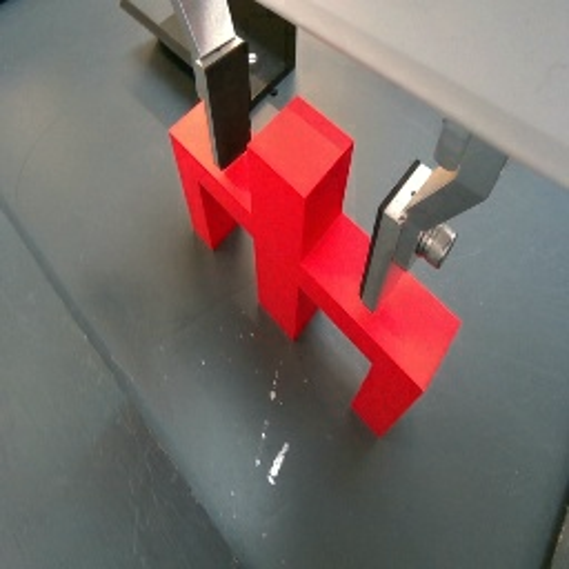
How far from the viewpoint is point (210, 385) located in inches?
7.92

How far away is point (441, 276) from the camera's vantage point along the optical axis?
0.23m

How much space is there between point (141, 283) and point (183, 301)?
0.03 m

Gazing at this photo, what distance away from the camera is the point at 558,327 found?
0.21 m

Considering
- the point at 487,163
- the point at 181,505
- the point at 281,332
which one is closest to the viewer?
the point at 487,163

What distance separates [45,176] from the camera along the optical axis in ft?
0.85

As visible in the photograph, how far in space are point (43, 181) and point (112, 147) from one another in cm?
5.3

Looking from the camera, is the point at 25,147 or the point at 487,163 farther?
the point at 25,147

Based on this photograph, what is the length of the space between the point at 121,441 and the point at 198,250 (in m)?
0.10

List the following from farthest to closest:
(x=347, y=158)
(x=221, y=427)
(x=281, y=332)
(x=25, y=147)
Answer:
(x=25, y=147), (x=281, y=332), (x=221, y=427), (x=347, y=158)

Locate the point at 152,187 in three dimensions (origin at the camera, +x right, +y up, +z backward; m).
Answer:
(-0.093, 0.054, -0.256)

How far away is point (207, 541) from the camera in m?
0.16

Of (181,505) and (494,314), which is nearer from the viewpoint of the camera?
(181,505)

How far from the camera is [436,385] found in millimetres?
200

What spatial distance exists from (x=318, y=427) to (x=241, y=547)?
6.0 cm

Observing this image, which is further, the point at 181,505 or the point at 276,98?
the point at 276,98

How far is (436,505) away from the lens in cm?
17.7

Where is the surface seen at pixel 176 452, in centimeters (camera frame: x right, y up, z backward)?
(-5.5, -6.8, -18.7)

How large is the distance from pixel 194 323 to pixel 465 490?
6.55 inches

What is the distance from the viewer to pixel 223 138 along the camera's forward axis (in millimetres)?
172

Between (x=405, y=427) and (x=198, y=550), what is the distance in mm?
117

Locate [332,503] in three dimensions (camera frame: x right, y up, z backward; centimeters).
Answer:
(2.8, -8.5, -17.8)

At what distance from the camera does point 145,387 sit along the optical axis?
0.657ft
